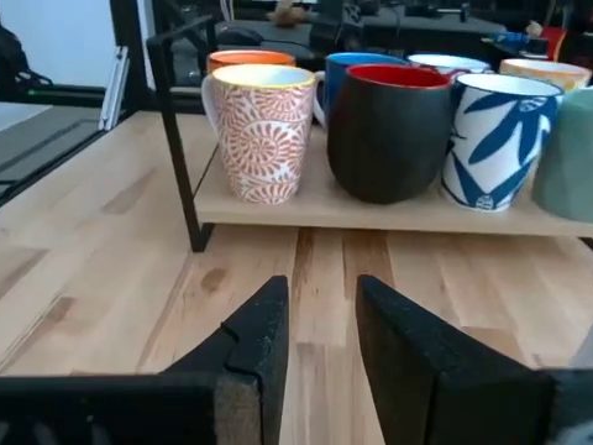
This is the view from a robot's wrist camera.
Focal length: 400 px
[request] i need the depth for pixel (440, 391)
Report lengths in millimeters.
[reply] 60 millimeters
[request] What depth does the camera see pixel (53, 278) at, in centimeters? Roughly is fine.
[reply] 32 centimeters
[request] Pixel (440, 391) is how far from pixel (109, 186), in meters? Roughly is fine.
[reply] 0.48 meters
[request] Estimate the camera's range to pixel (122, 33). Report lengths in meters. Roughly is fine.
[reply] 0.65 meters
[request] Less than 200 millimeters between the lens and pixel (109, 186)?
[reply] no
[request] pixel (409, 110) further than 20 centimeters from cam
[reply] yes
